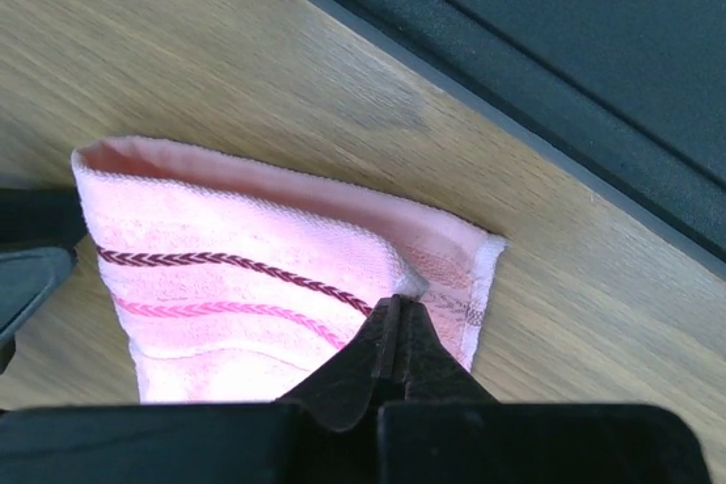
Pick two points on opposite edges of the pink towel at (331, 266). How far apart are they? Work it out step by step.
Real span ≈ 15.8 cm
Opposite edges: (100, 270), (494, 264)
Span in the image = sqrt((494 - 100)^2 + (270 - 264)^2) = 394 px
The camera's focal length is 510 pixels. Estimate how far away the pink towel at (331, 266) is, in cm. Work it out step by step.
Depth = focal length * real span / span in the image = 510 * 15.8 / 394 = 20.5 cm
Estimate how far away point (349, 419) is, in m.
0.067
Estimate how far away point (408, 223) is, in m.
0.190
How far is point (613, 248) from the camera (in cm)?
17.5
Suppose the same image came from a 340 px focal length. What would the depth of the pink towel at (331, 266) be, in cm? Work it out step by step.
Depth = focal length * real span / span in the image = 340 * 15.8 / 394 = 13.6 cm
